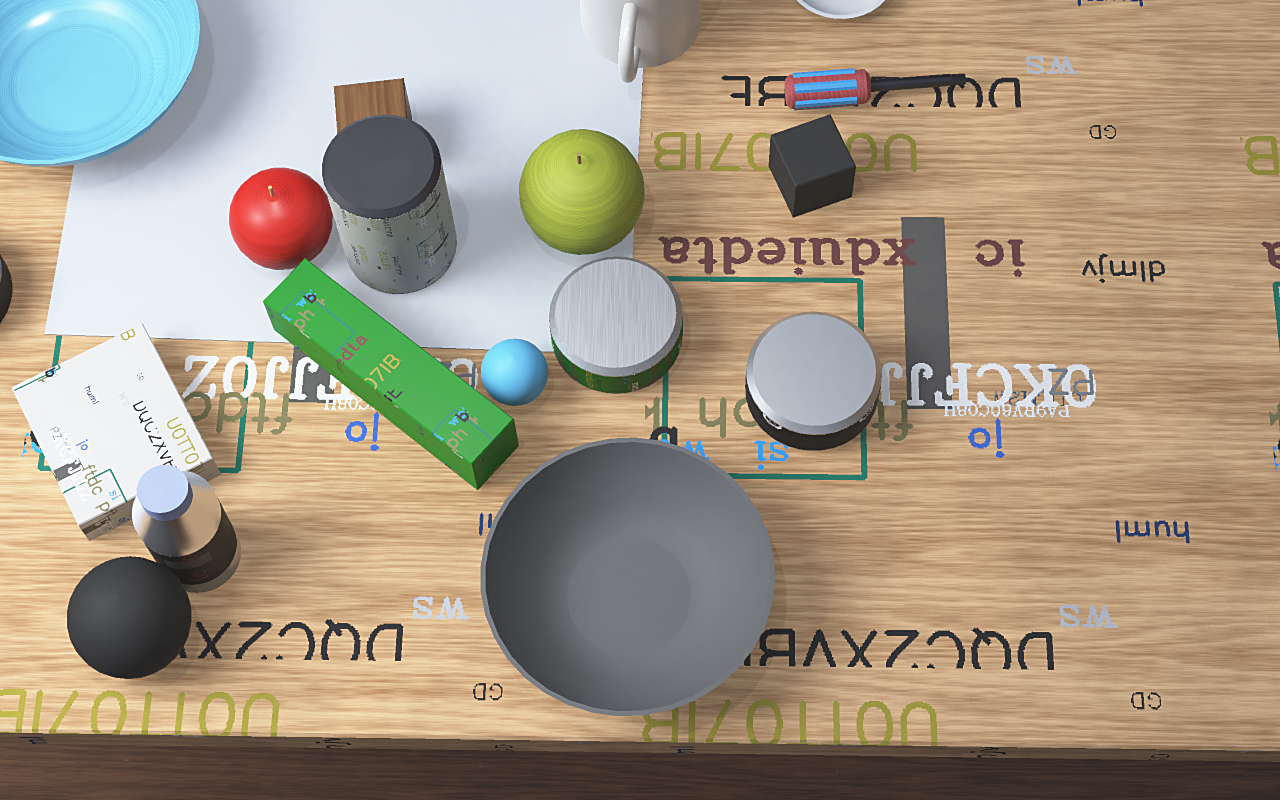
camera depth of the bottle at (186,528): 1.29 m
distance the bowl at (627,576) to the can at (390,203): 0.27 m
the can at (390,203) depth: 1.35 m
estimated depth of the bowl at (627,576): 1.36 m
range offset the spot at (689,760) behind the spot at (710,290): 0.50 m
true distance the screwdriver at (852,87) to the bottle at (186,528): 0.53 m
direct distance the spot at (710,290)–the spot at (689,760): 0.64 m
depth of the screwdriver at (852,87): 1.48 m
